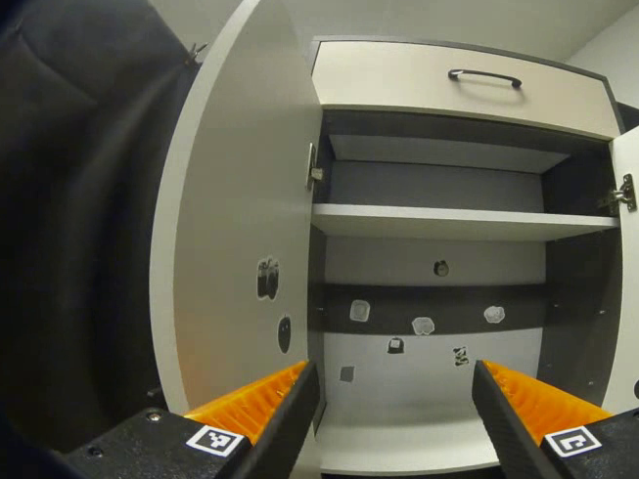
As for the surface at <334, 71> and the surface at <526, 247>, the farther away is the surface at <526, 247>.
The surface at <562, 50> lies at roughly 118 cm from the camera.
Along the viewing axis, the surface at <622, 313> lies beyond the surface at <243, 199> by 9 cm.
